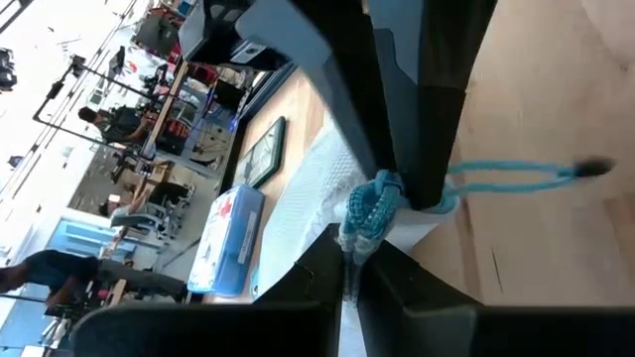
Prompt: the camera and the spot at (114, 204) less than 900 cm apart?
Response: Yes.

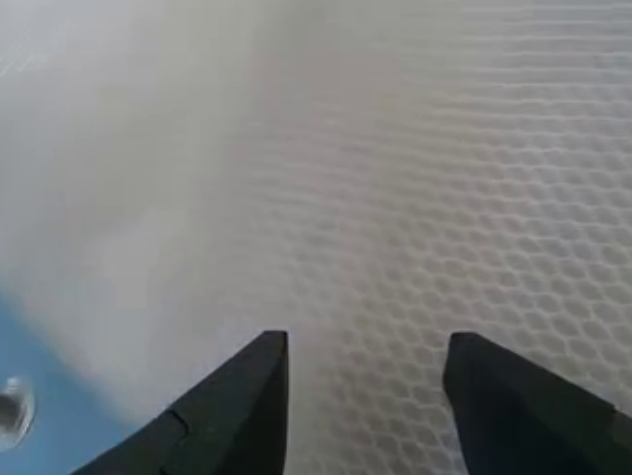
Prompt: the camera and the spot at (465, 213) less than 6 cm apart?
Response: No.

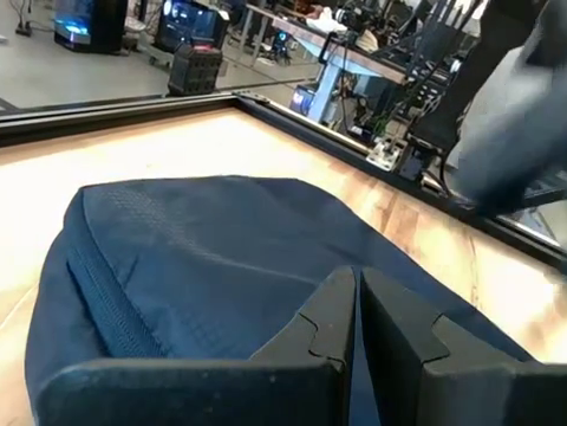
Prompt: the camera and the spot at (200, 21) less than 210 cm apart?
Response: No.

